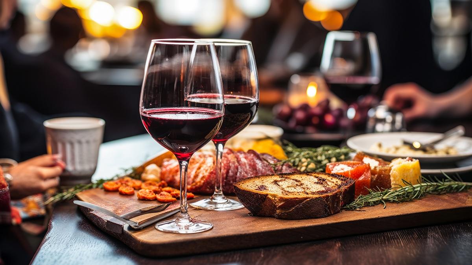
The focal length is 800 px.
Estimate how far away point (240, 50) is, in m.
0.898
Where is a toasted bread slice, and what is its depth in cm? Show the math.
Position in the image: (295, 194)
Opposite edges: (236, 196), (353, 194)
Size in the image = sqrt((353 - 236)^2 + (196 - 194)^2) = 117 px
Actual size: about 12.7 cm
Distance = focal length * actual size / size in the image = 800 * 12.7 / 117 = 86.8 cm
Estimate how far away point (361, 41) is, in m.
1.280
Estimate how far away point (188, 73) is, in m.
0.808
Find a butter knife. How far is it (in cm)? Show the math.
Position in the image: (133, 213)
Opposite edges: (73, 202), (177, 211)
Size in the image = sqrt((177 - 73)^2 + (211 - 202)^2) = 104 px
Actual size: about 11.1 cm
Distance = focal length * actual size / size in the image = 800 * 11.1 / 104 = 85.4 cm
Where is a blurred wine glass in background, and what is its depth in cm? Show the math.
Position in the image: (353, 72)
Opposite edges: (345, 31), (363, 129)
Size in the image = sqrt((363 - 345)^2 + (129 - 31)^2) = 100 px
Actual size: about 16.4 cm
Distance = focal length * actual size / size in the image = 800 * 16.4 / 100 = 131.2 cm
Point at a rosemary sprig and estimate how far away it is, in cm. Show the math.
Position in the image: (89, 185)
Opposite edges: (44, 203), (135, 170)
Size in the image = sqrt((135 - 44)^2 + (203 - 170)^2) = 97 px
Actual size: about 12.2 cm
Distance = focal length * actual size / size in the image = 800 * 12.2 / 97 = 100.6 cm
